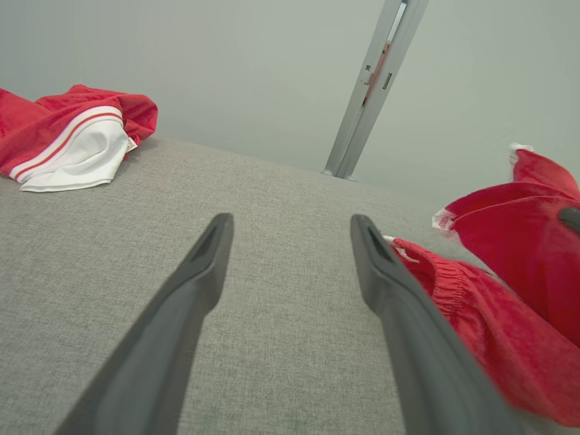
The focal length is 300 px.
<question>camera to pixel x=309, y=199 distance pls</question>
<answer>366 millimeters.</answer>
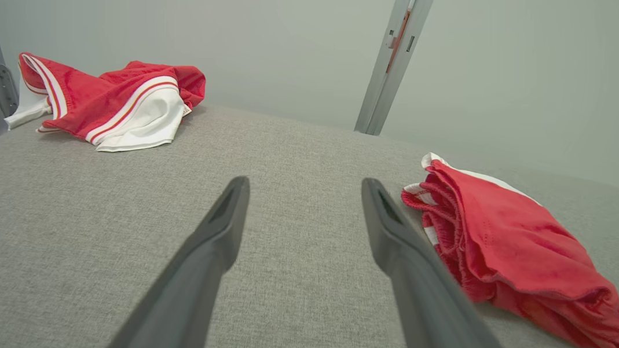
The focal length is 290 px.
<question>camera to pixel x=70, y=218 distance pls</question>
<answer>214 millimeters.</answer>
